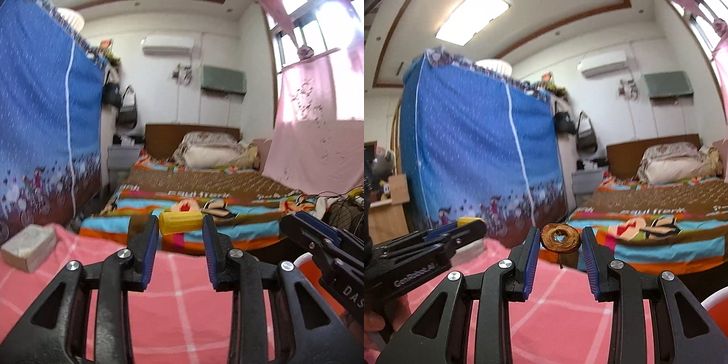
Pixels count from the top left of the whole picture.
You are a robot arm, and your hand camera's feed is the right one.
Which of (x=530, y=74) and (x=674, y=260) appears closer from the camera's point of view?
(x=674, y=260)

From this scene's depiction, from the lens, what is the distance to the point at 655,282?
60 millimetres

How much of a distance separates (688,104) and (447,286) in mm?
2880

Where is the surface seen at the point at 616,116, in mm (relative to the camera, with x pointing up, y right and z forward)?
(995, 1047, 2296)

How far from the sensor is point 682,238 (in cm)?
40.6

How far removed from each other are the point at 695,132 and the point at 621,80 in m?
1.370

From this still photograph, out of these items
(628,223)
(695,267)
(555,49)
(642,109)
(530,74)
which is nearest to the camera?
(695,267)

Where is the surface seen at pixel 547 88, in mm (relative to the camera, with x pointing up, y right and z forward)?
(1359, 7, 2243)

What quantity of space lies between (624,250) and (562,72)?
3.053 metres

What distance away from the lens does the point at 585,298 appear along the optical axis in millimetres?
220

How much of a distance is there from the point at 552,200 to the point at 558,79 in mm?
2258

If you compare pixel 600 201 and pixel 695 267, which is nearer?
pixel 695 267

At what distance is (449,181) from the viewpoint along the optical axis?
84.4 cm

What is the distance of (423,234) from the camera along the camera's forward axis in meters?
0.149

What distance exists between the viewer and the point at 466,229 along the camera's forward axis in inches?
5.79

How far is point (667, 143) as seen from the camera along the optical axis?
187.9 centimetres

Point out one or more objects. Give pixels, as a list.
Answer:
- dried fruit ring (560,238)

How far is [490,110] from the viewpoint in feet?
3.753
